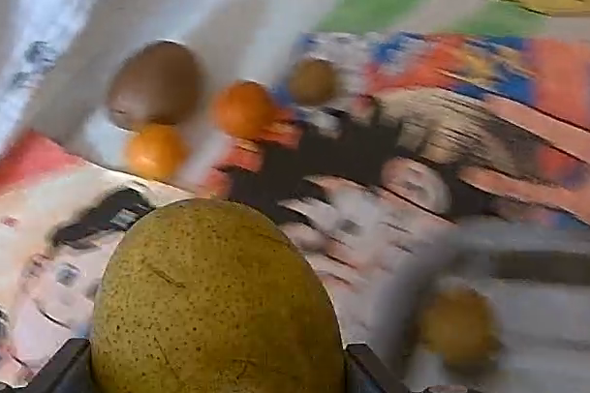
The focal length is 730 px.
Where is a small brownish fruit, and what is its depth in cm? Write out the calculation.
Position in the image: (458, 327)
Opposite edges: (435, 352), (487, 301)
Apparent size = √((487 − 435)² + (352 − 301)²) = 73 px
Actual size ≈ 2.6 cm
Distance from the camera = focal length × actual size / apparent size = 730 × 2.6 / 73 = 26.0 cm
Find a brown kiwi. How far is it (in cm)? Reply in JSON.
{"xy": [158, 90], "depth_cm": 41.2}
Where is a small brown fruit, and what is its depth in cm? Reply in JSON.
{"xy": [313, 80], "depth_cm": 38.1}
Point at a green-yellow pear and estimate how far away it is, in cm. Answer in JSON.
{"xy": [221, 371], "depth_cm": 11.4}
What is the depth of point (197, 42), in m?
0.491
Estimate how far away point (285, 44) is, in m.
0.443
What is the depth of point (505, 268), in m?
0.264
